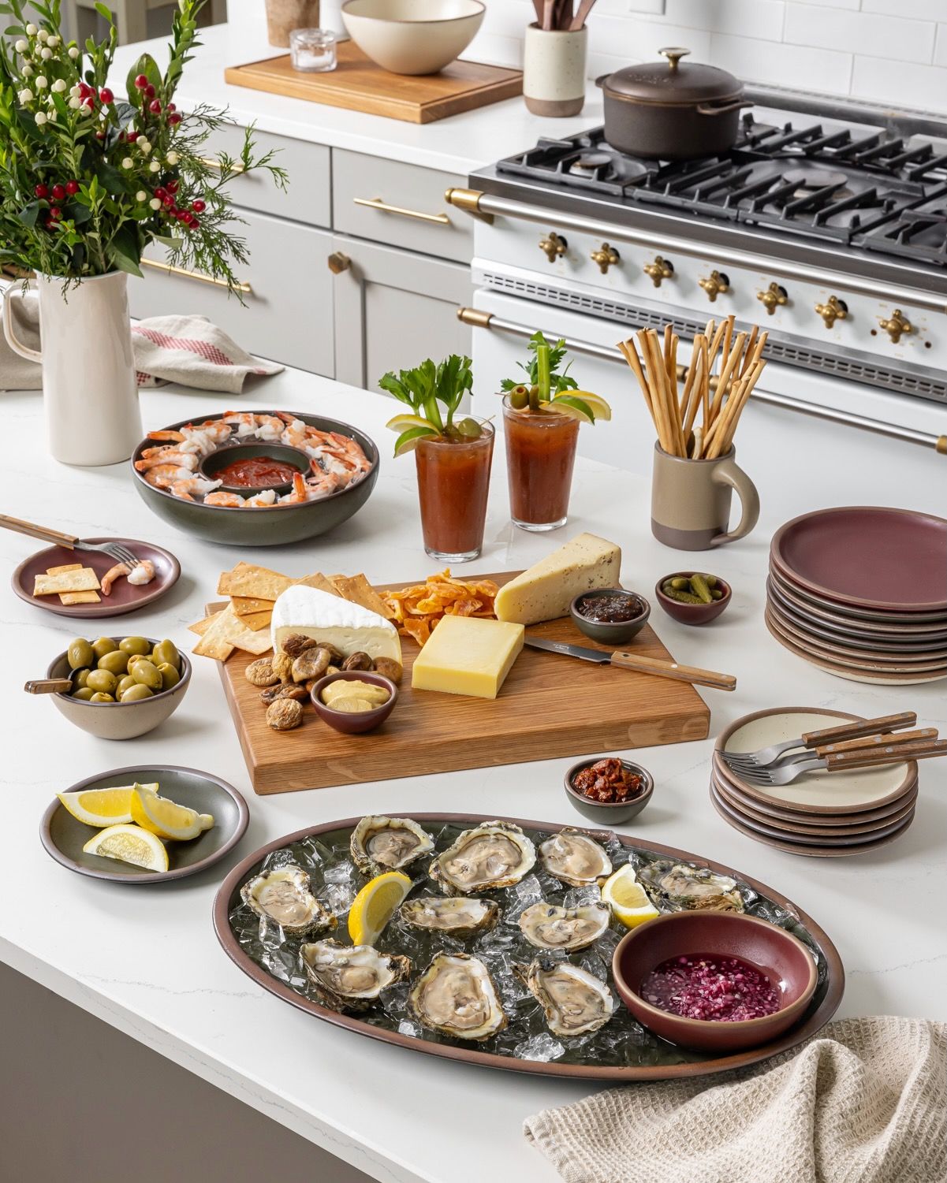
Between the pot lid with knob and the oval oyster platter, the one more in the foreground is the oval oyster platter.
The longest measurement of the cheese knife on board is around 0.21 metres.
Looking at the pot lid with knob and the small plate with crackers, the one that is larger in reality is the pot lid with knob.
